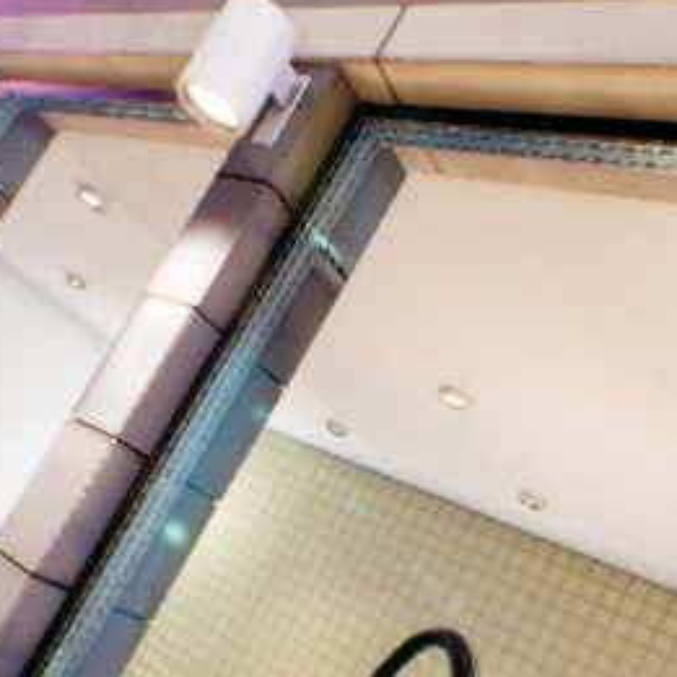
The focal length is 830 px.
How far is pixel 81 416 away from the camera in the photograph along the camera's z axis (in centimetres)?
313

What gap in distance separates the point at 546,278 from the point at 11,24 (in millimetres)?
3417

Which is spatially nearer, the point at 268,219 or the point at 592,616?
the point at 268,219

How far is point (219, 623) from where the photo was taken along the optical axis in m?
11.1

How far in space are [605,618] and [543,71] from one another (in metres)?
7.53

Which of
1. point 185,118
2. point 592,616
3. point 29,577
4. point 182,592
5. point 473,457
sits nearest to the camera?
point 29,577

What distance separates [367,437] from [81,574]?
6.92 meters

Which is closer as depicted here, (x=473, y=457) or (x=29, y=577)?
(x=29, y=577)

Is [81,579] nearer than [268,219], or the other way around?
[81,579]

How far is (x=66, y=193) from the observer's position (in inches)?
288

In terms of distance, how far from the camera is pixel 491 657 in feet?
30.2

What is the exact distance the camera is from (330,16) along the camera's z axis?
3.62 meters

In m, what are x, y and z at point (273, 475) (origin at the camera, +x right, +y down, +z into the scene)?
(-0.97, 2.10, 12.08)

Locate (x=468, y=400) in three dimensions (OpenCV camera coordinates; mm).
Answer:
(1036, 552, 6721)

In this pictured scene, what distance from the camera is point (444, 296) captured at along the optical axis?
17.1 feet

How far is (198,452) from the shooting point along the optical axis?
330 cm

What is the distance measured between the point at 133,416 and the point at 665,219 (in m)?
2.25

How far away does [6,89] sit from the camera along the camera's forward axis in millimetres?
5292

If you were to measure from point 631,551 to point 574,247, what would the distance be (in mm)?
5296

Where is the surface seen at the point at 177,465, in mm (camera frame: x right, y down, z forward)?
(-621, 506, 3131)

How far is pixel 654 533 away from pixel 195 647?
668 centimetres

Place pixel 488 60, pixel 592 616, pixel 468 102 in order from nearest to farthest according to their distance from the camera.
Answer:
pixel 488 60
pixel 468 102
pixel 592 616

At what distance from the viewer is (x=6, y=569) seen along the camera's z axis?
9.48 feet
